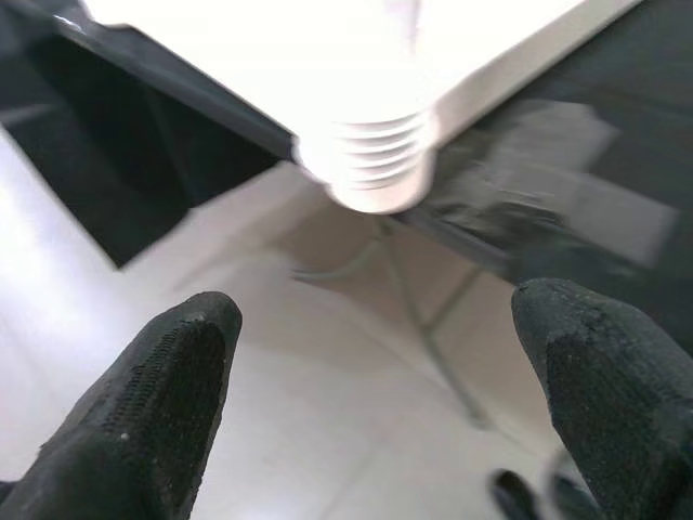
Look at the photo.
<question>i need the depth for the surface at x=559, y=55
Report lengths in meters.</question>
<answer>0.303 m.</answer>
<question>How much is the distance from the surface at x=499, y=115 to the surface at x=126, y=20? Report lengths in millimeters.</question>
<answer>The distance is about 349 mm.</answer>
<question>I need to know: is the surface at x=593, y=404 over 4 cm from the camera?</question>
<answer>yes</answer>
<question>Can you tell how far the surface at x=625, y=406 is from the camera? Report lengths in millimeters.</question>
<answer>About 65 mm.</answer>
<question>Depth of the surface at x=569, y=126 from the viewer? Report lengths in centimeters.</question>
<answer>Somewhere near 28.1 cm.</answer>
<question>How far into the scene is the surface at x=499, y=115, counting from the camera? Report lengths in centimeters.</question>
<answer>29.3 cm.</answer>
